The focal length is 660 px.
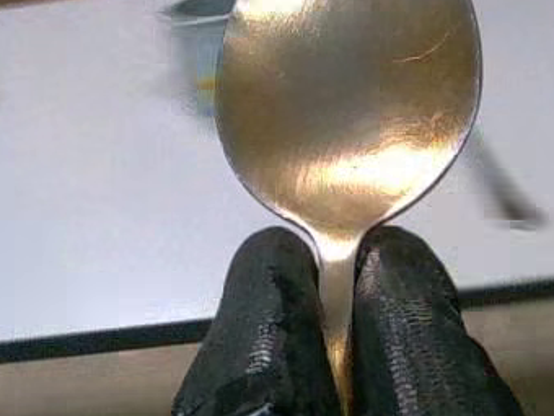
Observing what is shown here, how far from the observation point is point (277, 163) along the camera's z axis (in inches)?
4.55

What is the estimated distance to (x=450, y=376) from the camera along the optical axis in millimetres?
67

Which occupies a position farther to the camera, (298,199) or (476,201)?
(476,201)

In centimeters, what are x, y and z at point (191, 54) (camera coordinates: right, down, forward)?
(-6.4, -11.4, 48.8)

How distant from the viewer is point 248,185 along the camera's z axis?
116mm

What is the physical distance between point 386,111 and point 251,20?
0.098 ft

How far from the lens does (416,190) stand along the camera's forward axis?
11.1 centimetres

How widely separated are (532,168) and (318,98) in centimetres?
30.4

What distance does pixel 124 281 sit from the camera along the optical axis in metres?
0.35

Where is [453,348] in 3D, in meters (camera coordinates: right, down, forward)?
(0.019, 0.015, 0.071)

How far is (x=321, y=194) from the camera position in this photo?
0.371 ft

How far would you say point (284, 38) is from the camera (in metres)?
0.12

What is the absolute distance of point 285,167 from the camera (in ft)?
0.38

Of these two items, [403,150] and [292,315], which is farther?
[403,150]

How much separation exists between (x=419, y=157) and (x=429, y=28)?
0.076ft

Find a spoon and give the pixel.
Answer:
(349, 72)

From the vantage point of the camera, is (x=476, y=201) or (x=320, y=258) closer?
(x=320, y=258)
